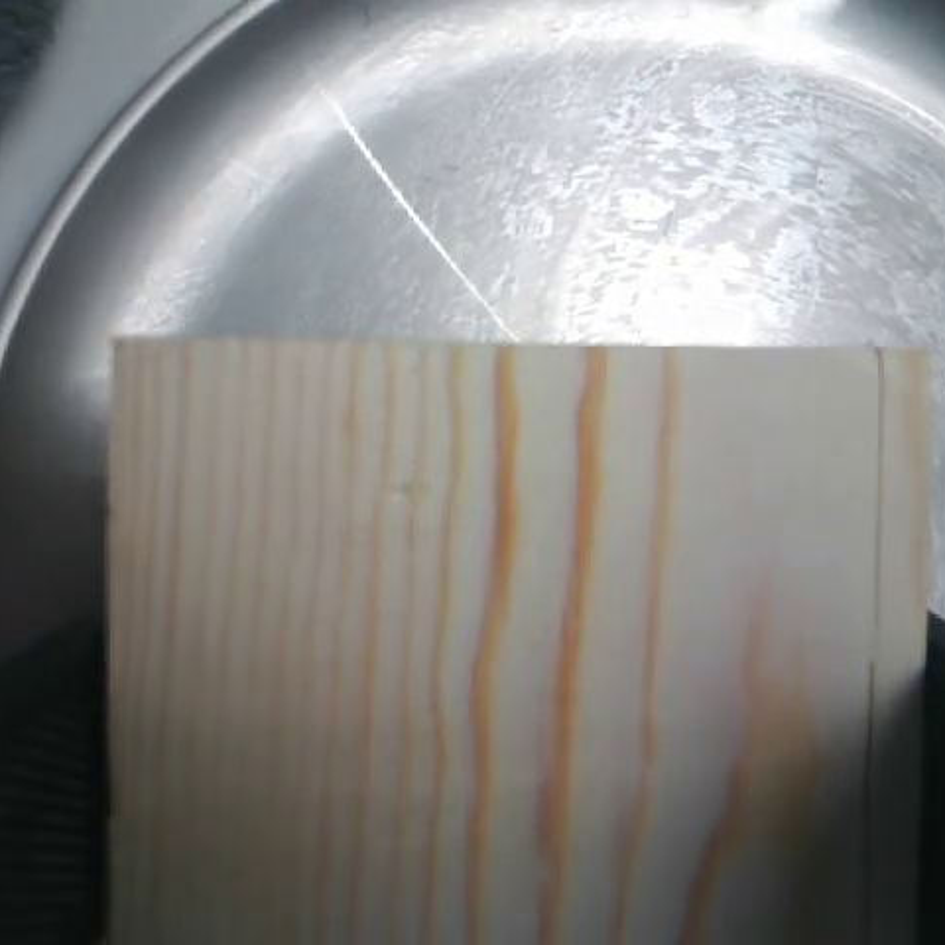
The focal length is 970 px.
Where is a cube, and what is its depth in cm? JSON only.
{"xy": [503, 652], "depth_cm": 8.7}
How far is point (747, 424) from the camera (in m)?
0.087
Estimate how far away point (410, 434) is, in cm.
8.7
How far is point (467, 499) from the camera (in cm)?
8.7
